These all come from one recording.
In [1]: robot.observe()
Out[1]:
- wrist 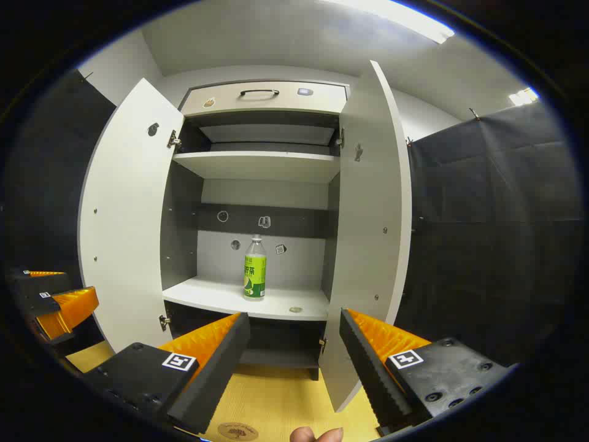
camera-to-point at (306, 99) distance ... 0.464 m.
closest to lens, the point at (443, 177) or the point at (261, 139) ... The point at (261, 139).
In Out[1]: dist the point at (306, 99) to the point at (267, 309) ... 0.665 m.
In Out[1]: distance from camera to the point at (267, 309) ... 0.465 m.
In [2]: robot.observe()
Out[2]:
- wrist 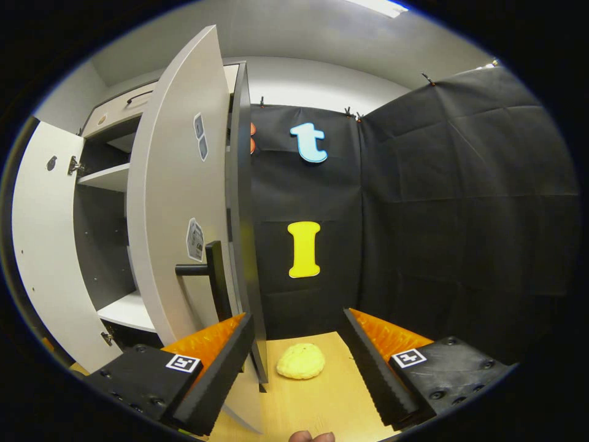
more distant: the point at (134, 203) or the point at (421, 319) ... The point at (421, 319).
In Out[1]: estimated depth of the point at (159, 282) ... 0.425 m.
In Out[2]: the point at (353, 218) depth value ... 1.054 m.
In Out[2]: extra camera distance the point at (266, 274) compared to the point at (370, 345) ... 0.891 m.
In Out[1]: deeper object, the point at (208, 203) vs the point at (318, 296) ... The point at (208, 203).
